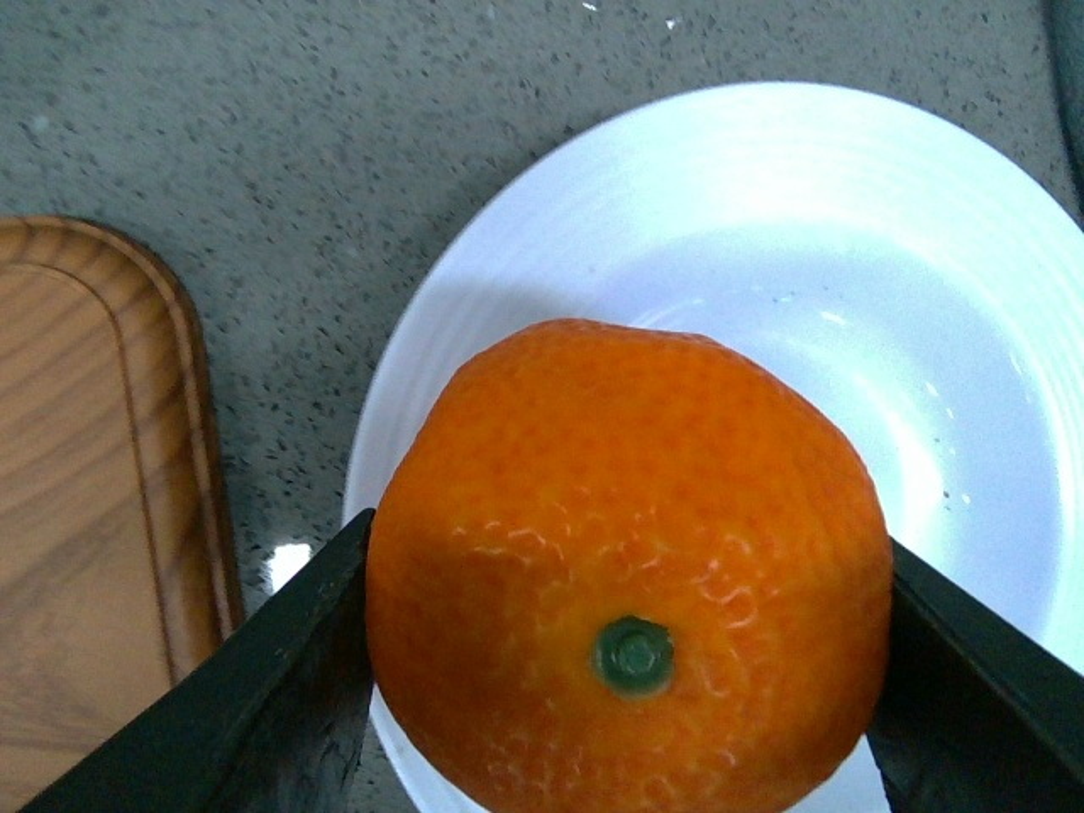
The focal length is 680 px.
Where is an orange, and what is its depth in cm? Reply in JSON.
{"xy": [630, 576], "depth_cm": 6.9}
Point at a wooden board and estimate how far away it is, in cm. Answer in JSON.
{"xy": [119, 571], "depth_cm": 15.6}
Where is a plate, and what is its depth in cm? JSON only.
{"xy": [830, 229], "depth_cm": 17.2}
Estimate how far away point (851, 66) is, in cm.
20.6
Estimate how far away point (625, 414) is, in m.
0.08
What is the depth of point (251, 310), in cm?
17.0
